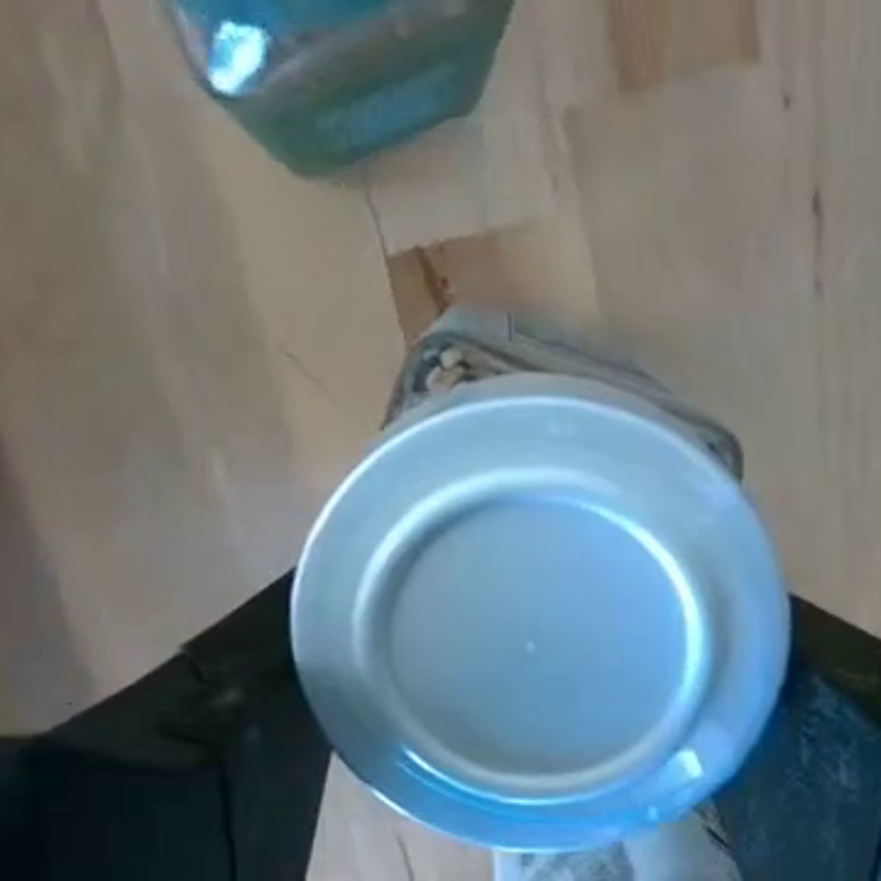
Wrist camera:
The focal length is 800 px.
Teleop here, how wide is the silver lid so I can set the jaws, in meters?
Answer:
0.045 m
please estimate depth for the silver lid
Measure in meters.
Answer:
0.072 m
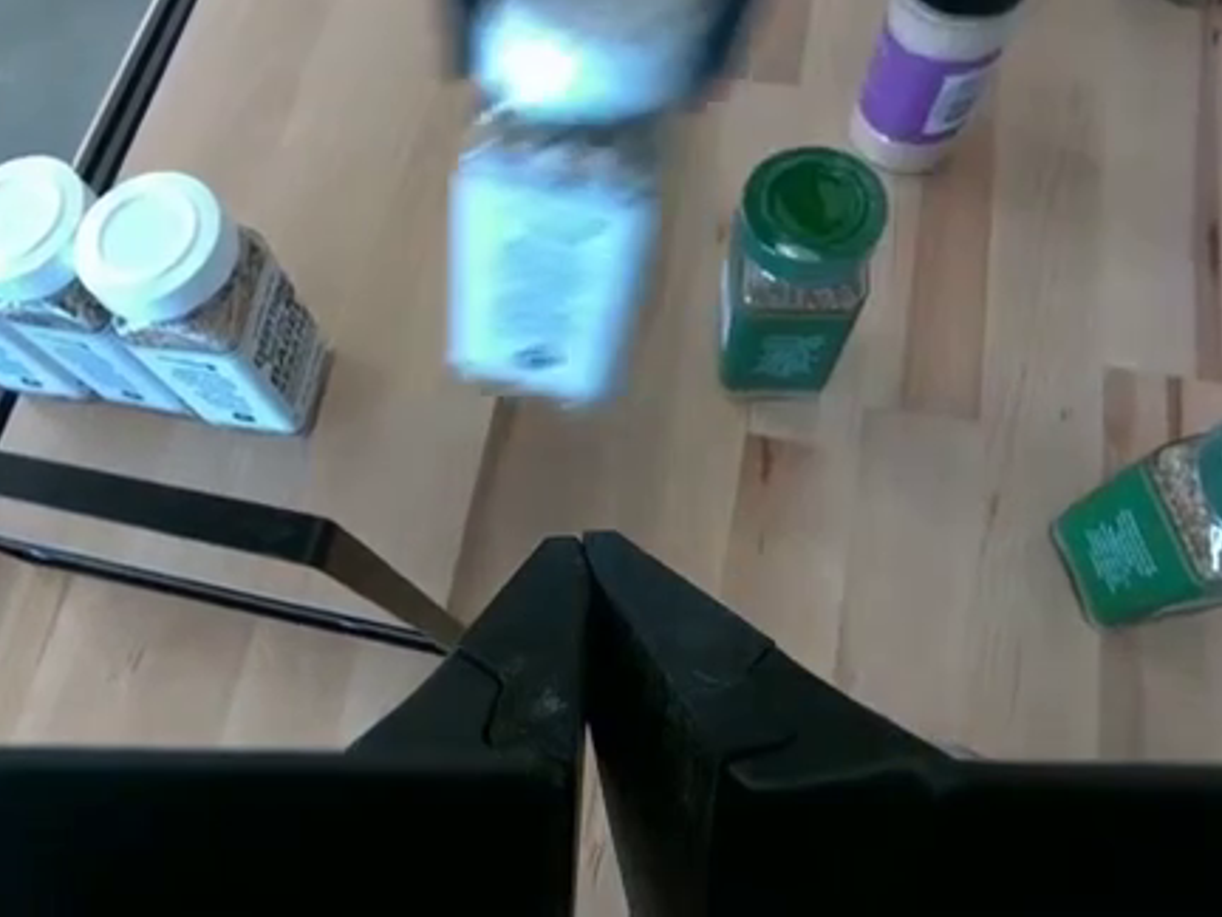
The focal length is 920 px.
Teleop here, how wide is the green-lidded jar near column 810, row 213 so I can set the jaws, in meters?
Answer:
0.045 m
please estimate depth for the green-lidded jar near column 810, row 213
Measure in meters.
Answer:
0.284 m
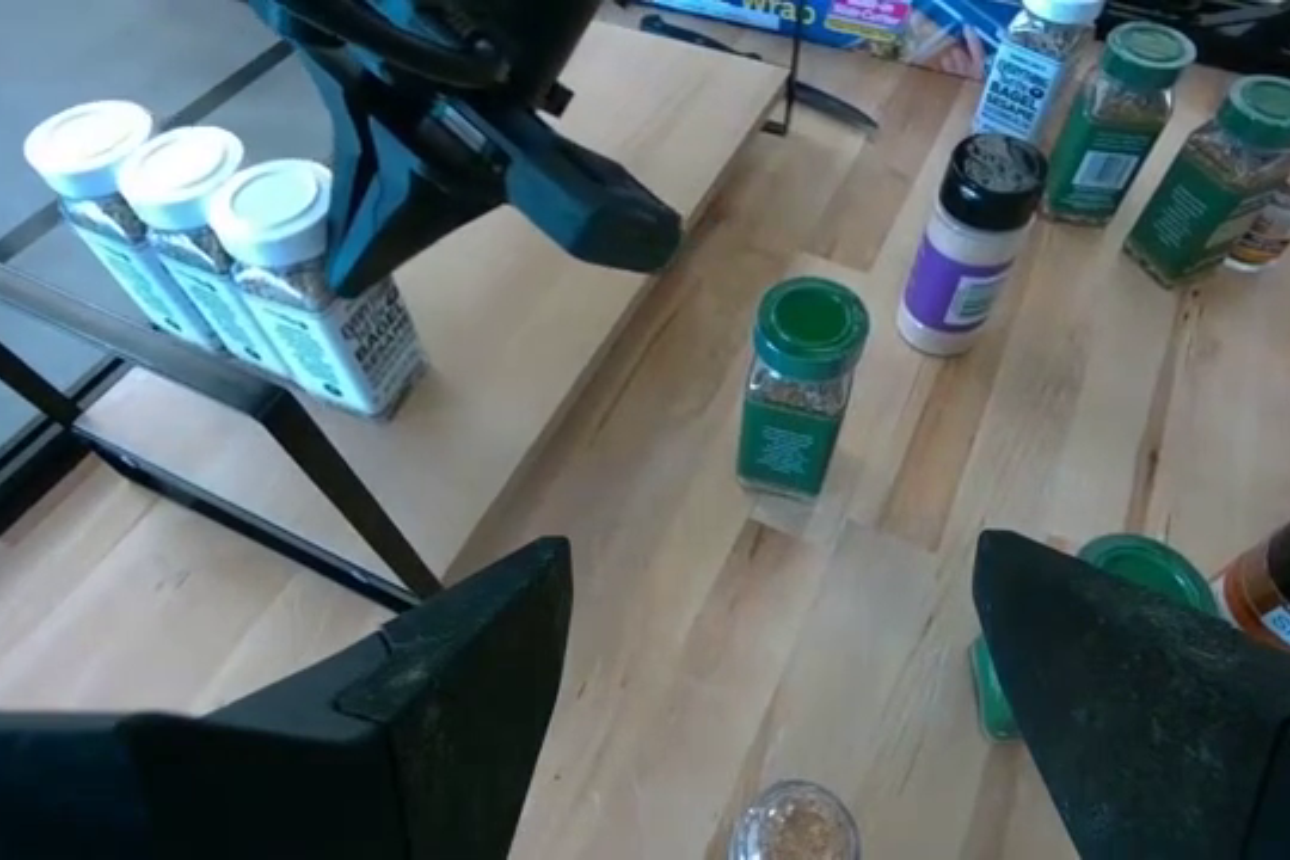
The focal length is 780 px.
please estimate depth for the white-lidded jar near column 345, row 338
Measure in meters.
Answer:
0.305 m
